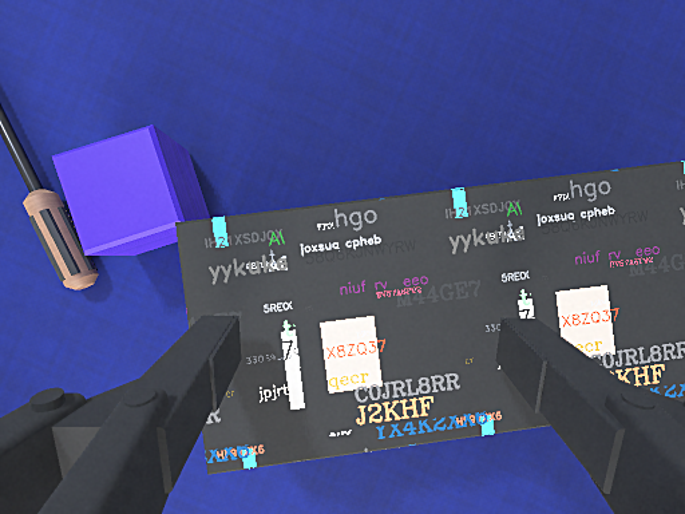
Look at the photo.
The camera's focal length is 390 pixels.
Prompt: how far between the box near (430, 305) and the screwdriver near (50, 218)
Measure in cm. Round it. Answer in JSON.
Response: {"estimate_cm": 16}

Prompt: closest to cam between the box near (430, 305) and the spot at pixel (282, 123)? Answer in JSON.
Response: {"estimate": "box near (430, 305)"}

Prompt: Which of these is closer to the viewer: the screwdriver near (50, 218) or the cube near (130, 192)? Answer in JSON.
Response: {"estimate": "cube"}

